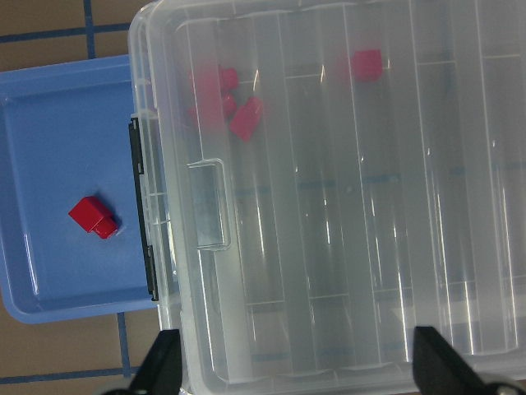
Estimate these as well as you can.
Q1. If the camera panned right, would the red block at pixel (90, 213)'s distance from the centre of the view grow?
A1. yes

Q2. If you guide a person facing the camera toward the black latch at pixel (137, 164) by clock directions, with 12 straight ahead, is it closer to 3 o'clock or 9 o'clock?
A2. 3 o'clock

